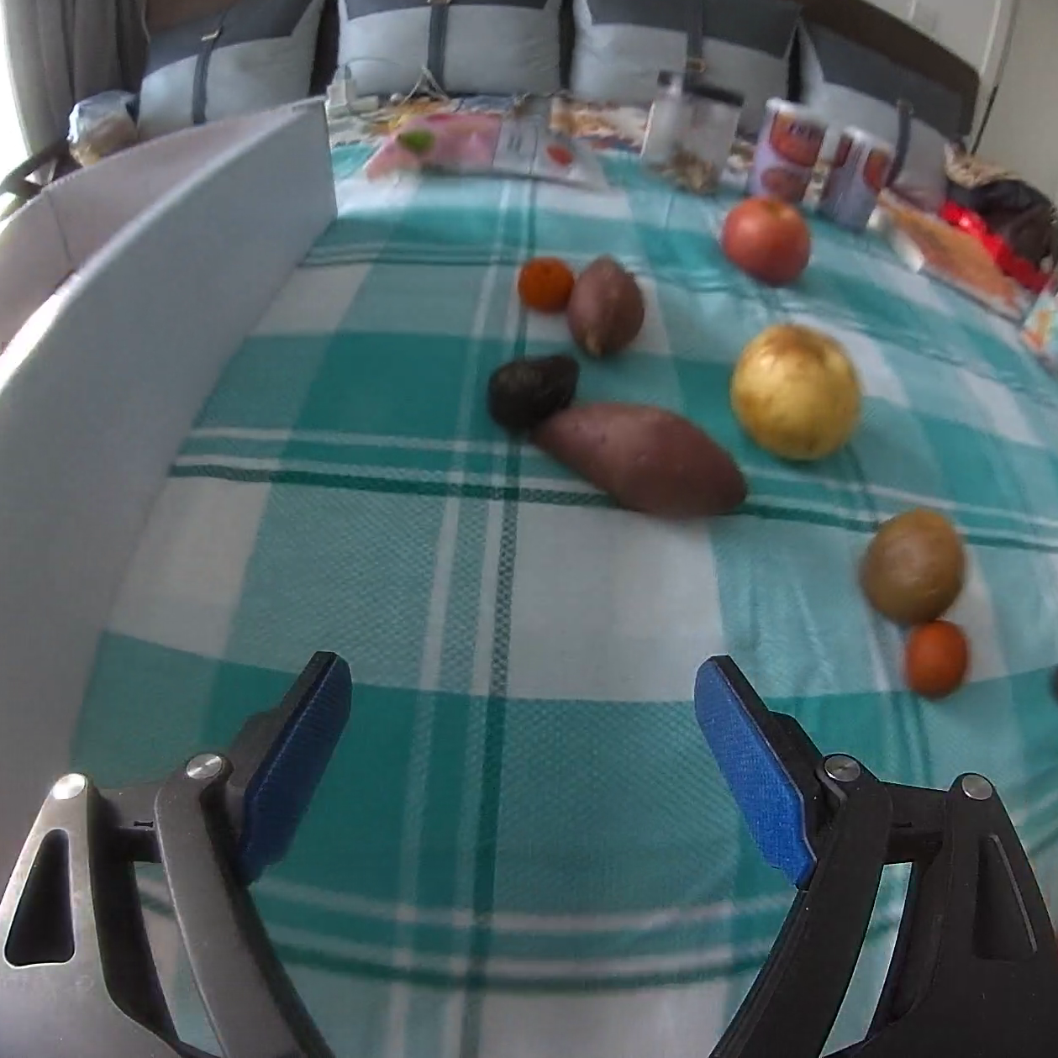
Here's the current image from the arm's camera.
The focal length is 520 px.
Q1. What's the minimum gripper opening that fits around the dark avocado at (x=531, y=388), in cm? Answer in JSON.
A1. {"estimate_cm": 3.7}

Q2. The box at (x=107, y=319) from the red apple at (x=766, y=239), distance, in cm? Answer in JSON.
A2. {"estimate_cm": 37.4}

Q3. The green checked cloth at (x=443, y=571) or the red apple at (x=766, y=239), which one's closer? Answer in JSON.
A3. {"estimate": "green checked cloth"}

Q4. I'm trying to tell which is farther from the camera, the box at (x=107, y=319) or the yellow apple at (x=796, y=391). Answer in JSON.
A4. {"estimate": "yellow apple"}

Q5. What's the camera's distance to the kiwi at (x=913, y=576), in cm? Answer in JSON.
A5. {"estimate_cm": 15.8}

